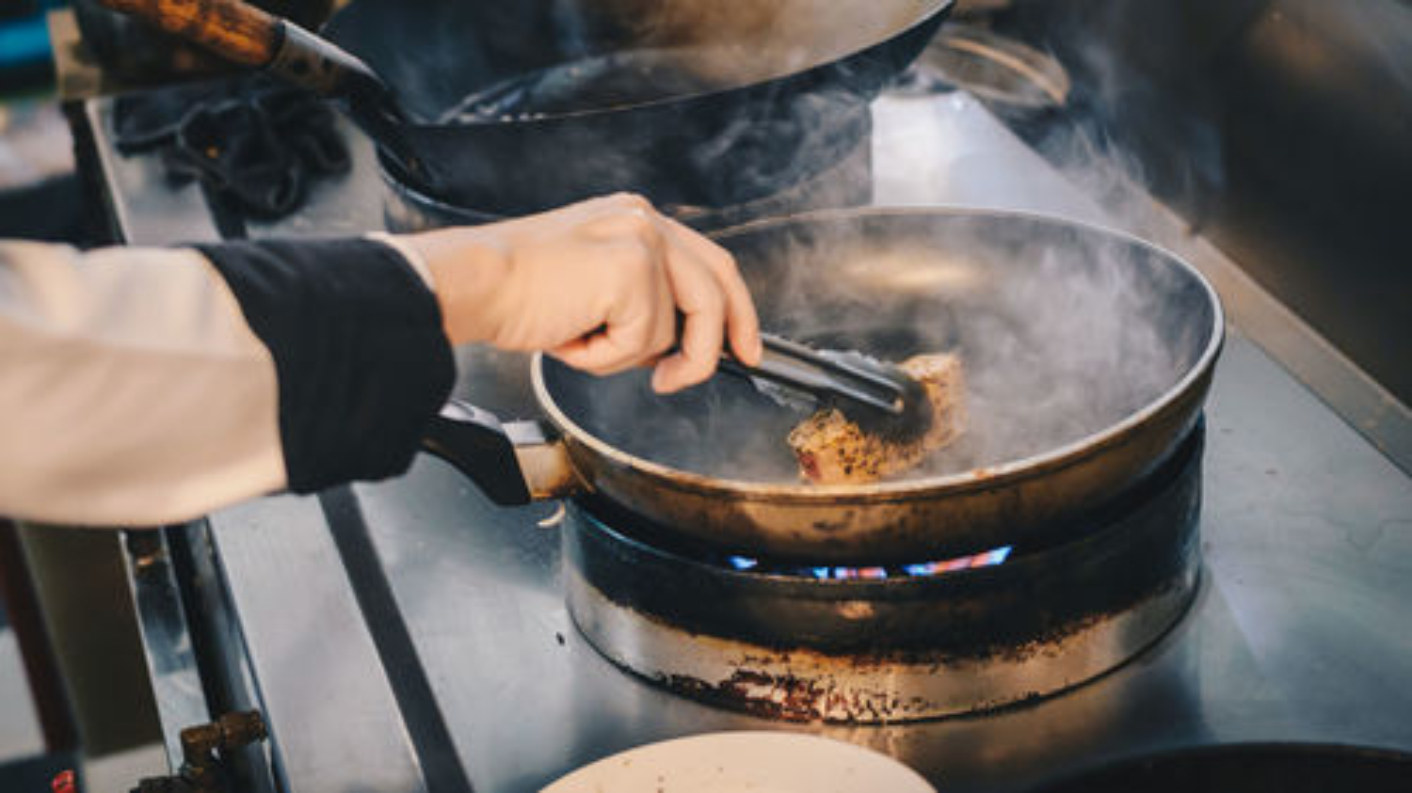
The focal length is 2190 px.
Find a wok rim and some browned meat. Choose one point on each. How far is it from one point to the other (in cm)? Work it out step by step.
Wok rim: at (927, 483), depth ≈ 92.0 cm
Browned meat: at (871, 452), depth ≈ 103.9 cm
Difference in the image plane ≈ 1.8 cm
Depth difference = 103.9 − 92.0 = 11.9 cm
Total distance = √(difference in the image plane² + depth difference²) = √(1.8² + 11.9²) = 12.0 cm
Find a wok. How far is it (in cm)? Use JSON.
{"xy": [890, 294], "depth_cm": 119.3}
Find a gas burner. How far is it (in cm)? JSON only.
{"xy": [890, 613], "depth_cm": 96.9}
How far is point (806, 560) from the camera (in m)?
0.967
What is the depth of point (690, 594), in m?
0.995
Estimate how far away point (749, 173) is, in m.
1.279
